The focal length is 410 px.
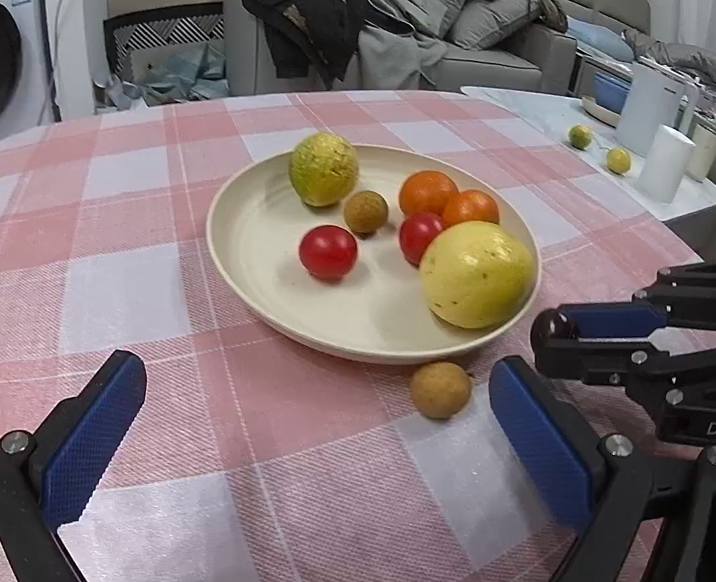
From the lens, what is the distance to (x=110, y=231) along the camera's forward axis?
275mm

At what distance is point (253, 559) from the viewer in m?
0.14

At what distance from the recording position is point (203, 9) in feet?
5.32

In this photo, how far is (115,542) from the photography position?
131 mm

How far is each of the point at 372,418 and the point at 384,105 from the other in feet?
1.53

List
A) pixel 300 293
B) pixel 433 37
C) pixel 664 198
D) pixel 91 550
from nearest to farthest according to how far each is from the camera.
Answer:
pixel 91 550 → pixel 300 293 → pixel 664 198 → pixel 433 37

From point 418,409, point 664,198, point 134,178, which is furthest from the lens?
point 664,198

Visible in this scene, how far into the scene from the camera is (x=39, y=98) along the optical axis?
3.533ft

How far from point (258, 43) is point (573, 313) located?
1.31 m

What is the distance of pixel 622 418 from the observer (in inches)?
8.24

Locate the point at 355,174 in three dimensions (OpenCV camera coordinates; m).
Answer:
(-0.001, -0.090, 0.309)

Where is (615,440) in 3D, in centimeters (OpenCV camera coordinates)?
(5.6, 3.4, 7.2)

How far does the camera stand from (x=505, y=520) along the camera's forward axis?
16.6 cm

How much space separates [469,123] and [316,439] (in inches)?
19.15

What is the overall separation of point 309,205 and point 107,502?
0.25m

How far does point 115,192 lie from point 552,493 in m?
0.37

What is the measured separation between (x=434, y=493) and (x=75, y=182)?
0.39 m

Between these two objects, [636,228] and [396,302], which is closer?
[396,302]

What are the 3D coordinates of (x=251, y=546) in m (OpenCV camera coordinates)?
(-0.041, 0.111, 0.146)

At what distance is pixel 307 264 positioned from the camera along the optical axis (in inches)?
9.95

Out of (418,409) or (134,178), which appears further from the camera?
(134,178)

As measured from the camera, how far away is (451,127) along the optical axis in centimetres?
50.6

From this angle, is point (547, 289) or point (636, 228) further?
point (636, 228)
